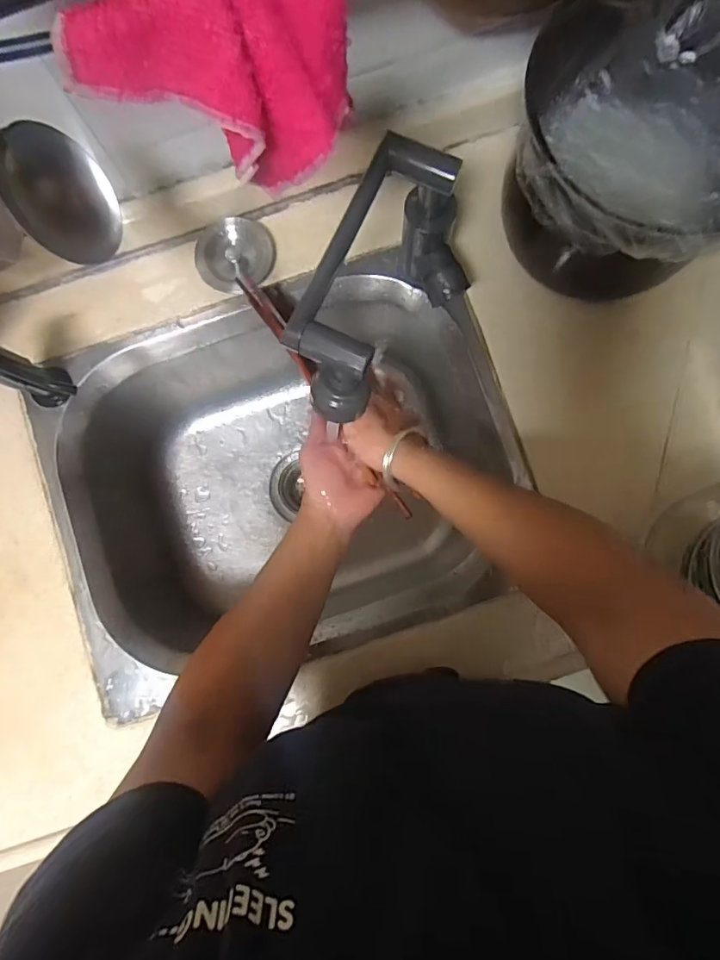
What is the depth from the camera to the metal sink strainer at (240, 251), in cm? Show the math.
Opposite edges: (194, 254), (276, 254)
Physical span across the line of sight ≈ 9.2 cm
Span in the image = 276 - 194 = 82 px
Focal length ≈ 490 px
Distance = focal length × physical span / span in the image = 490 × 9.2 / 82 = 55.0 cm
